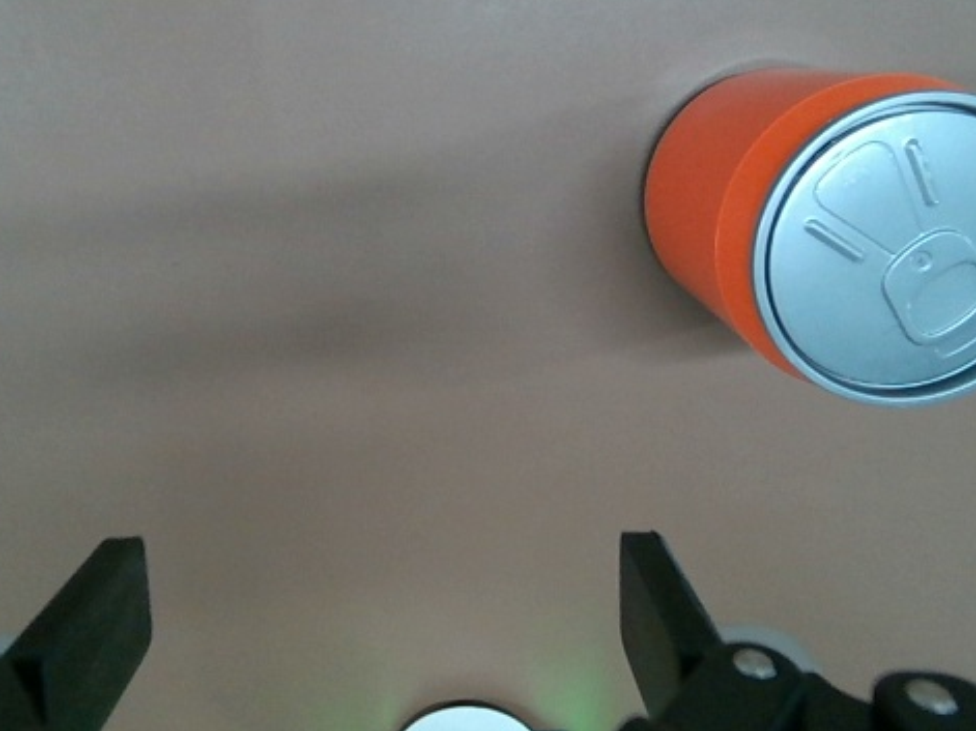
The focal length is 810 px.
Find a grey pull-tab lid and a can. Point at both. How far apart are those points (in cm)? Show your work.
Grey pull-tab lid: at (919, 239), depth ≈ 40.1 cm
Can: at (877, 228), depth ≈ 40.1 cm
Gap in the image plane ≈ 2.2 cm
Depth gap = 40.1 - 40.1 = 0.0 cm
Distance = √(gap in the image plane² + depth gap²) = √(2.2² + 0.0²) = 2.2 cm
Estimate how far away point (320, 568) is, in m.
0.686
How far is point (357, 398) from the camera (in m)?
0.647
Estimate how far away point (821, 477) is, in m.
0.655
